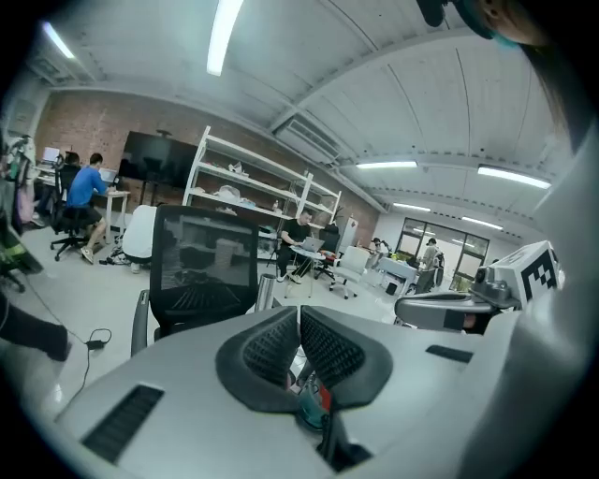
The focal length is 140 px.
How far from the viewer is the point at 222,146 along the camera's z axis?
1.949m

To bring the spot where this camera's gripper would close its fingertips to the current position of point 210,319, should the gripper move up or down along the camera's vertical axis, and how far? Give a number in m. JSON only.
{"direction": "down", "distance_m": 0.377}

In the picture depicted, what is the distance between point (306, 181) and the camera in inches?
111.10

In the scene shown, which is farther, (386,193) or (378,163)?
(386,193)

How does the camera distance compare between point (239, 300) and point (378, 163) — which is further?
point (378, 163)

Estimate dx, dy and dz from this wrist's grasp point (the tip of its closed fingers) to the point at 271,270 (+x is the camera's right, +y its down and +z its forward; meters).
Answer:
(-0.507, 0.595, 2.525)

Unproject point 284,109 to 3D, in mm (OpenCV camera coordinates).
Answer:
(-245, -2384, 2129)

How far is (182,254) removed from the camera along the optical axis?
0.498 meters

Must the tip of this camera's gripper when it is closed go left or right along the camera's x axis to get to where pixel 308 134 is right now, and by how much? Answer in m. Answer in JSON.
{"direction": "right", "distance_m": 0.198}

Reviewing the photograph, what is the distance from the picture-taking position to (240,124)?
2327mm

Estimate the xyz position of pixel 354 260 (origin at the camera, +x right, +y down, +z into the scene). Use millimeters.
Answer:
(1163, 493, 2806)

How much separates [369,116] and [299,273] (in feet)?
9.413

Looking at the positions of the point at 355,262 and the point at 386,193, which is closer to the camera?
the point at 355,262

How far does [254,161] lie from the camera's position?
2.475 m

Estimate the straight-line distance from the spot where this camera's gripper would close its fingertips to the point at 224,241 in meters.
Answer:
0.646

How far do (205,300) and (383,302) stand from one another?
335.7cm

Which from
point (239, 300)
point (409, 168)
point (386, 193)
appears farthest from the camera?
point (386, 193)

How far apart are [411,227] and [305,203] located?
18.085 feet

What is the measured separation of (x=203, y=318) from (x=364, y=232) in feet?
20.743

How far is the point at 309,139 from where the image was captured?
2.530 m

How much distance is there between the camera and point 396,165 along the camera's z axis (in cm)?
220.5

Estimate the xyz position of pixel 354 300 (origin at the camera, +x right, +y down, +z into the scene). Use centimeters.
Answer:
(105.7, 120.8, 244.0)

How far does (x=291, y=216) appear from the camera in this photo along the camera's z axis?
3563 mm

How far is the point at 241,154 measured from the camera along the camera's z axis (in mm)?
2228

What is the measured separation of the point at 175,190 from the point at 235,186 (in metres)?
1.129

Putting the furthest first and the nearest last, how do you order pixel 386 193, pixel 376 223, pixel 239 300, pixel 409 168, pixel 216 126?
pixel 376 223 → pixel 386 193 → pixel 409 168 → pixel 216 126 → pixel 239 300

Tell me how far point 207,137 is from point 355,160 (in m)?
3.134
